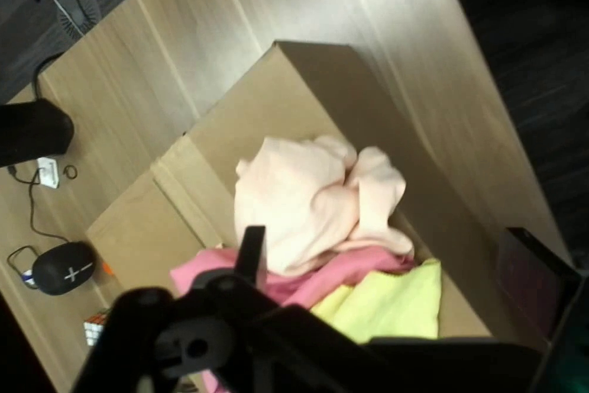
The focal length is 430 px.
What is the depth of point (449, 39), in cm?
58.0
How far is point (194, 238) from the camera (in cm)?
49.0
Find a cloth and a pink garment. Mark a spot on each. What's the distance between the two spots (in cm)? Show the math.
Cloth: at (322, 208), depth ≈ 36.0 cm
Pink garment: at (301, 290), depth ≈ 38.0 cm
Gap across the image ≈ 7.5 cm
Depth gap = 38.0 − 36.0 = 2.0 cm
Total distance = √(gap across the image² + depth gap²) = √(7.5² + 2.0²) = 7.8 cm
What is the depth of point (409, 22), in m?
0.59
